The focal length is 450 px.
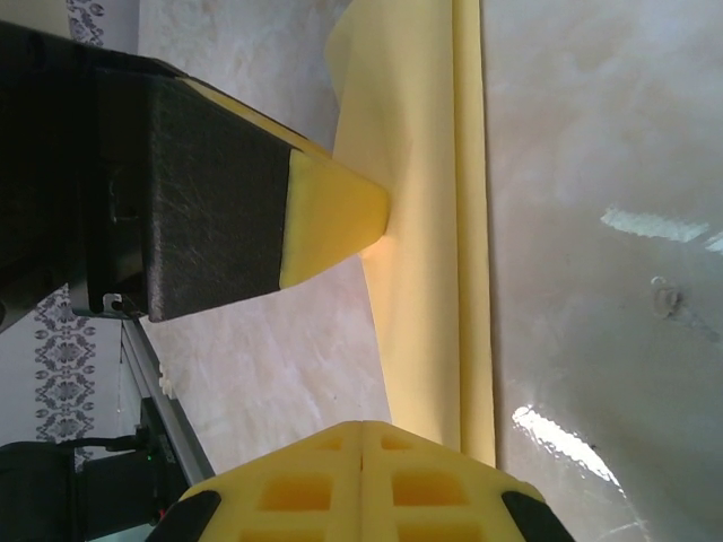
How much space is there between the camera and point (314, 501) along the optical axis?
72 millimetres

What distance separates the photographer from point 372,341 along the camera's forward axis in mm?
156

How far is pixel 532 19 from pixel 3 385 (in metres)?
0.730

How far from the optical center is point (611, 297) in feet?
0.297

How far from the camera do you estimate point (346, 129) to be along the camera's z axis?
0.522 feet

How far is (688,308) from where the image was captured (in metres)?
0.080

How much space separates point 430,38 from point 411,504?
0.115m

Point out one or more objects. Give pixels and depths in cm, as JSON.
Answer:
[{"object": "paper", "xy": [418, 169], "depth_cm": 12.7}]

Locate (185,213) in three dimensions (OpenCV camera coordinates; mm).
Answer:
(-38, -13, 96)

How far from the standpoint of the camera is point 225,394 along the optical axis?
27.8 centimetres

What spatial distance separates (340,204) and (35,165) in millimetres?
65

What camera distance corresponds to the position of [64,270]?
0.098m

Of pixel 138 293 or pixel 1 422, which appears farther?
pixel 1 422

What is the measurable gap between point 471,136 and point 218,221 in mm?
69

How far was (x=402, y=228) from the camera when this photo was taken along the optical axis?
0.133 meters

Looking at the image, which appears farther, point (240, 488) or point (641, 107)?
point (641, 107)

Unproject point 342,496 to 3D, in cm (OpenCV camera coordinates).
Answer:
(-0.3, 3.1, 6.3)

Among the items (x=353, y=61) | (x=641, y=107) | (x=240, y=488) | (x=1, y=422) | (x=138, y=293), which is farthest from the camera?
(x=1, y=422)
